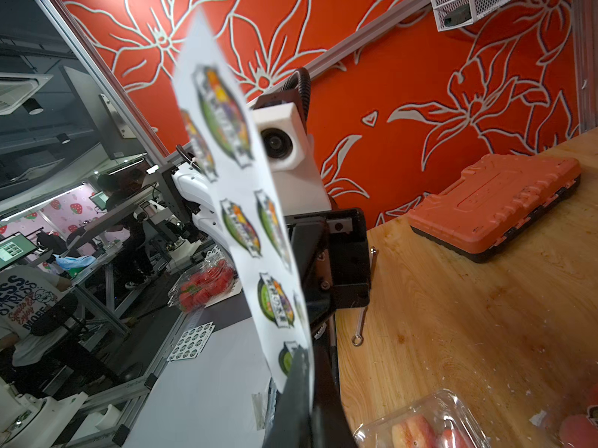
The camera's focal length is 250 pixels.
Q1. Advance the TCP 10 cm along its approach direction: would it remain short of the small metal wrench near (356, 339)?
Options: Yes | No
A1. Yes

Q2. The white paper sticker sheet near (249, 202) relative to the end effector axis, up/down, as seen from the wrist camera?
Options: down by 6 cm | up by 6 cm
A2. up by 6 cm

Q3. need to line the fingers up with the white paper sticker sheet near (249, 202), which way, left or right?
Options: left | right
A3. left

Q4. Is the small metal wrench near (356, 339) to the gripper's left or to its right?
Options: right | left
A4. right

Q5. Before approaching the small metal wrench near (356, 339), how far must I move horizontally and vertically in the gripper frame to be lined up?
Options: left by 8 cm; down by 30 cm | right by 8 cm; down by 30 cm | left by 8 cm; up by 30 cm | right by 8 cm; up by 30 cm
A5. right by 8 cm; down by 30 cm

